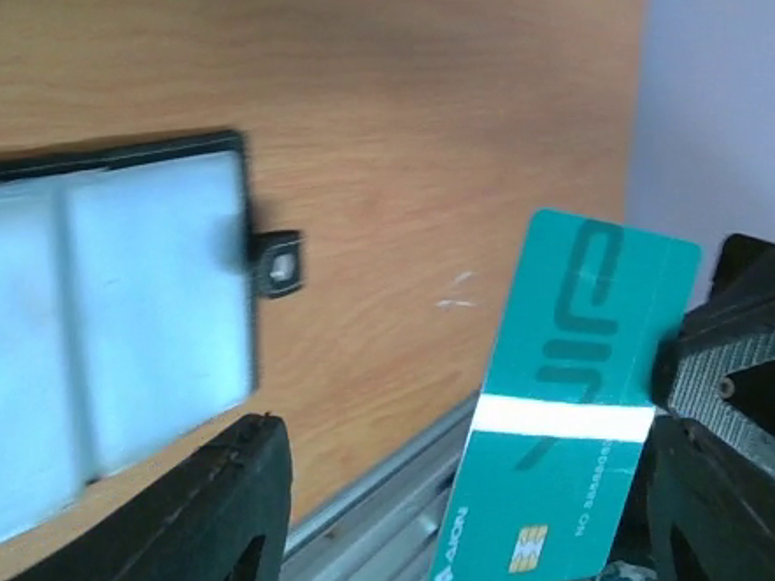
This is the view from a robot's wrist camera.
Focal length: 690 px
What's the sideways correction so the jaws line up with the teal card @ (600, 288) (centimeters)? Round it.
3 right
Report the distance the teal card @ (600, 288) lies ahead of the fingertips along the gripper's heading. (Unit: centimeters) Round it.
5
